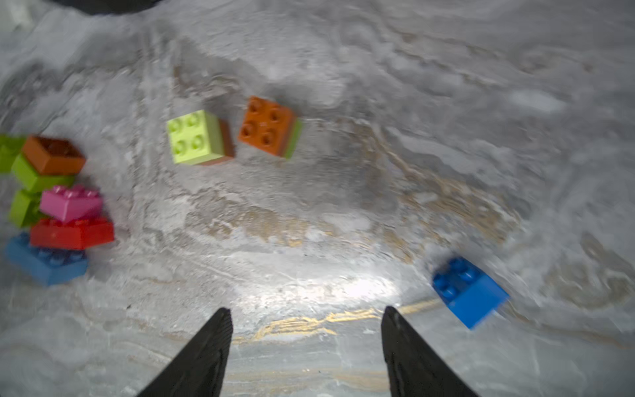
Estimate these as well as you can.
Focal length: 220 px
L/R offset to the orange brick at (54, 156) from the tips?
a) 9.7 inches left b) 9.7 inches right
a
I'm trying to aim at the square lime green brick at (195, 134) — tell me the sideways and up/down shift.
a) 3.4 inches right / 2.0 inches up b) 3.4 inches right / 2.0 inches down c) 3.4 inches left / 2.0 inches down d) 3.4 inches left / 2.0 inches up
d
Work out how far the orange brick at (54, 156) is from the camera's viewpoint.
a) 13.7 inches b) 5.1 inches c) 8.4 inches d) 22.3 inches
c
